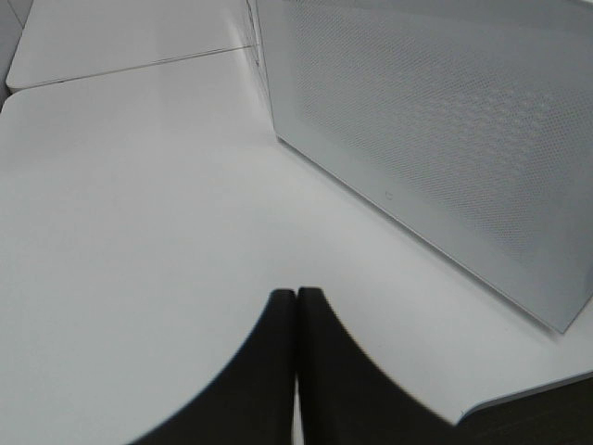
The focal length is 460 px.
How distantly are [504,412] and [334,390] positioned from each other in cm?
32.8

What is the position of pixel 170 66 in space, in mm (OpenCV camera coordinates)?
(-186, -204, 691)

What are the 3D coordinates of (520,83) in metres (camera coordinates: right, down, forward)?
(0.129, -0.068, 0.264)

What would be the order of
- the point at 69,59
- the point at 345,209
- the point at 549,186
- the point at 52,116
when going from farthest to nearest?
1. the point at 69,59
2. the point at 52,116
3. the point at 345,209
4. the point at 549,186

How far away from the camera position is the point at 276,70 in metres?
0.466

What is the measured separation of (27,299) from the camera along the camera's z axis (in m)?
0.433

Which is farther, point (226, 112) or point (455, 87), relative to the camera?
point (226, 112)

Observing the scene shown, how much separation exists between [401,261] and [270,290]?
124mm

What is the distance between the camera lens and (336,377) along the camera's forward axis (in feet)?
0.251

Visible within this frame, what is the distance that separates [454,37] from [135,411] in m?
0.349

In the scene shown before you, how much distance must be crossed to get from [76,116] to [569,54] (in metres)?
0.587

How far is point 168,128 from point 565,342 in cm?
48.5

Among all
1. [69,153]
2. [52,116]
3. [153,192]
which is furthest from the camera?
[52,116]

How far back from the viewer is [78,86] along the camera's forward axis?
67.5 centimetres

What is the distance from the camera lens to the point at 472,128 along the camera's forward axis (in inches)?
12.16

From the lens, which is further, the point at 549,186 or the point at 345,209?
the point at 345,209

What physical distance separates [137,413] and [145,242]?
169mm

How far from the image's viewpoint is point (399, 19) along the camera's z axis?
0.310m

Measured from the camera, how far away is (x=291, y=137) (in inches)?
20.63

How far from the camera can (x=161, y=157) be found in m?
0.554

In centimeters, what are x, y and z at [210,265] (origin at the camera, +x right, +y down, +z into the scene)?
(-8.1, 6.1, 44.0)

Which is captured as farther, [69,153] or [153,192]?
[69,153]

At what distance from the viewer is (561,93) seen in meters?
0.248
